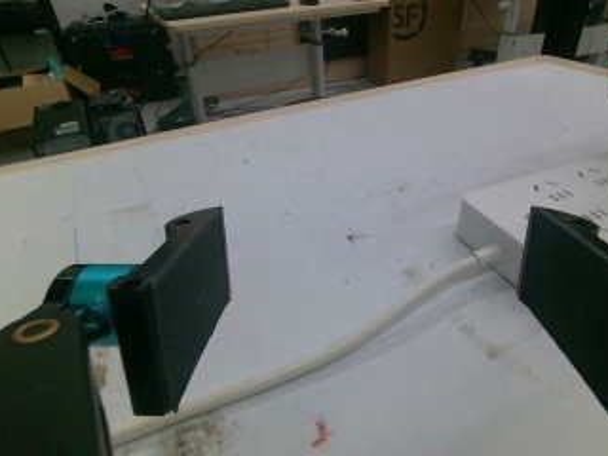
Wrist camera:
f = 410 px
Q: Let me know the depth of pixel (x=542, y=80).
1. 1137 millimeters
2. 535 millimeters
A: 2
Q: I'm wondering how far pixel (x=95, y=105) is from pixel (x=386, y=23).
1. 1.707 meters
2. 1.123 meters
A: 1
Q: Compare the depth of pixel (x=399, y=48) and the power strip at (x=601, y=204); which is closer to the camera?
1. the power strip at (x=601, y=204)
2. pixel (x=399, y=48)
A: 1
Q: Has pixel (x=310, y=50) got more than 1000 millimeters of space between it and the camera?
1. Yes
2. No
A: 1
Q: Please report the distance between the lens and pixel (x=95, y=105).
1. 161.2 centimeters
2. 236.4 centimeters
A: 1
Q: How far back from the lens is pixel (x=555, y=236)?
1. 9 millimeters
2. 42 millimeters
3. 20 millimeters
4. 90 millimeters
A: 4
